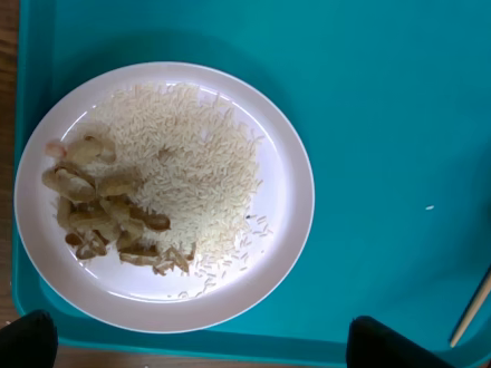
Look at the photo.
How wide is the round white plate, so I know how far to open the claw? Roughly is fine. 18 centimeters
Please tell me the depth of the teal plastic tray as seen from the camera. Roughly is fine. 23 centimeters
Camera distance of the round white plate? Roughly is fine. 27 centimeters
